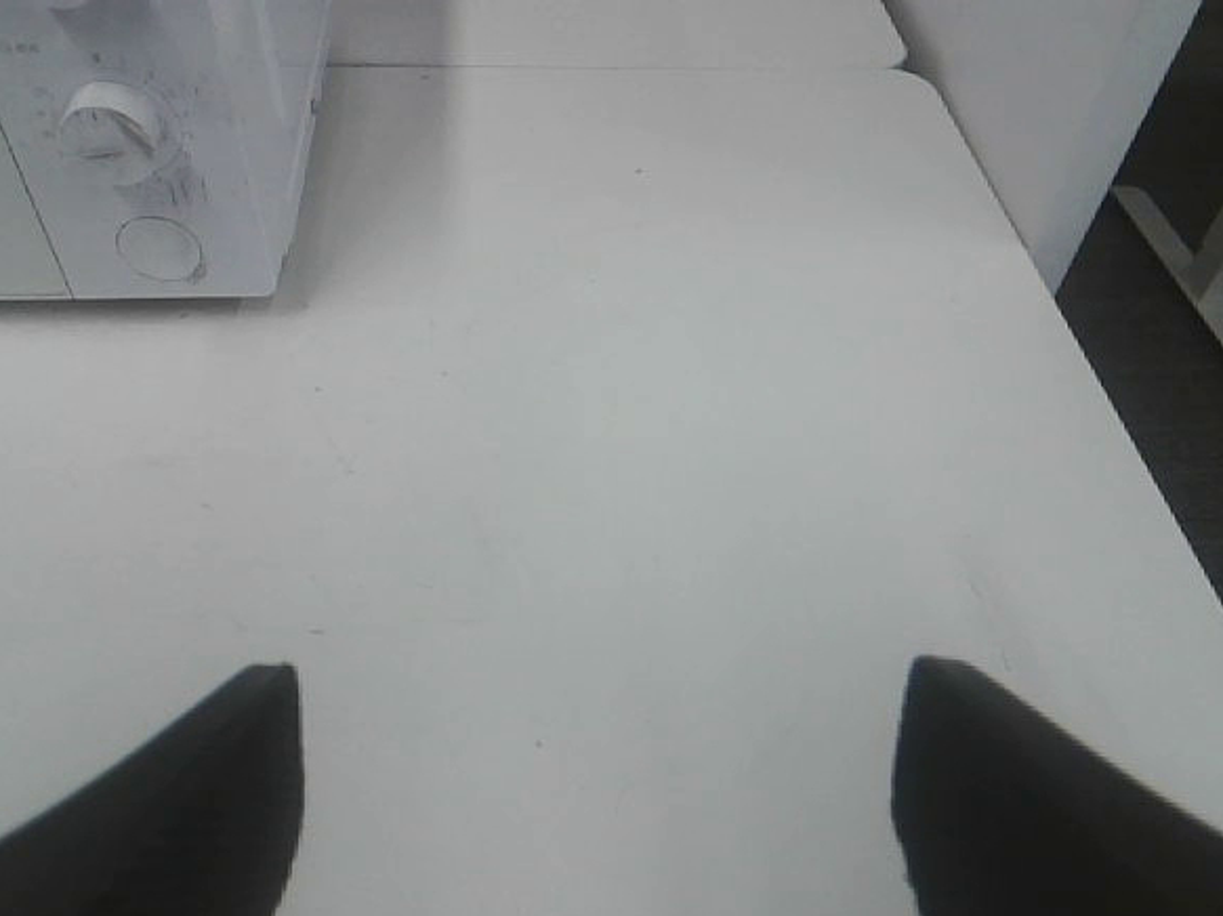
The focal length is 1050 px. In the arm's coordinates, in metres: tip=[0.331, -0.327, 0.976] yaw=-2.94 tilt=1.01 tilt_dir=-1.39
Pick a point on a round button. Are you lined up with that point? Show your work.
Round button: at (160, 246)
Going straight down, the gripper lands: below the image
Offset right in the image ≈ -0.181 m
Offset up in the image ≈ 0.319 m
Image right, in the arm's axes = (cos(yaw), sin(yaw)) = (cos(-2.94), sin(-2.94)) = (-0.980, -0.200)
Image up, in the arm's axes = (-sin(yaw), cos(yaw)) = (0.200, -0.980)
Move = offset right × image right + offset up × image up = -0.181 × (-0.980, -0.200) + 0.319 × (0.200, -0.980) = (0.241, -0.276) m
New position = tip + move = (0.331, -0.327) + (0.241, -0.276) = (0.572, -0.603) m
Distance to move = √(0.241² + (-0.276)²) = 0.366 m
Lined up (within 0.02 m)? 0.366 ≥ 0.02, so no
